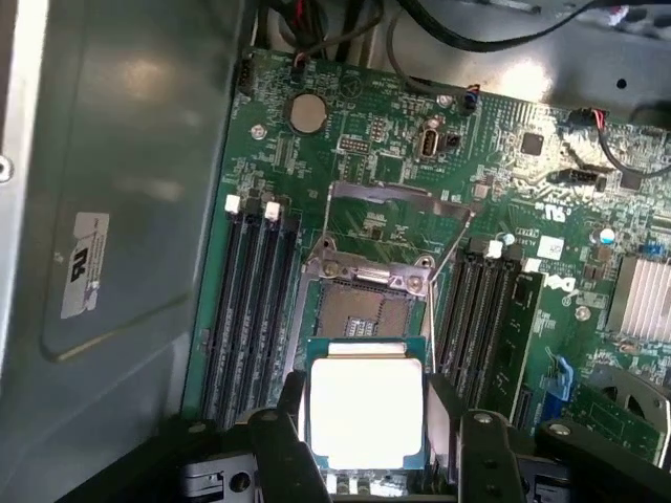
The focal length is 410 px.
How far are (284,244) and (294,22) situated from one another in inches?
4.37

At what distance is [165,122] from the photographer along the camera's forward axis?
150mm

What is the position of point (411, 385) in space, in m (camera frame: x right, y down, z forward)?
(0.027, 0.046, 0.145)

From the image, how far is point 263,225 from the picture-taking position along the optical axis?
22.3 centimetres

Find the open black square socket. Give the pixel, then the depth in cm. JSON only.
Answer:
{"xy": [362, 309], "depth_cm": 22.4}

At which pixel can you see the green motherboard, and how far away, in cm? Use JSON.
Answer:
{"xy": [503, 211], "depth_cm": 22.6}

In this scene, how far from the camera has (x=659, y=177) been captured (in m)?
0.23

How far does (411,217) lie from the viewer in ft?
0.74

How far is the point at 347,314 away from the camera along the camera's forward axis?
0.22 m

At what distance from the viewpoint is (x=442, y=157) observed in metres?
0.22

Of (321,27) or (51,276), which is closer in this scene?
(51,276)

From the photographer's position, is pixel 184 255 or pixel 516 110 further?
pixel 516 110

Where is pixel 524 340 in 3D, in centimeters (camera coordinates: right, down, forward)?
(9.3, 4.1, 20.1)

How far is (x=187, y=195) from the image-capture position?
188 millimetres

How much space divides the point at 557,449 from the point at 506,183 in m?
0.16

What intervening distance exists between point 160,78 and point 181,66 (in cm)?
1.9

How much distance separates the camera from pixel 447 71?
233 mm

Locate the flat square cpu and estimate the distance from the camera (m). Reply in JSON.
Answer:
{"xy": [366, 412], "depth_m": 0.145}

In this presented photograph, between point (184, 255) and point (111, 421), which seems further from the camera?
point (184, 255)

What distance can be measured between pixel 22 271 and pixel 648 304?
0.27 metres
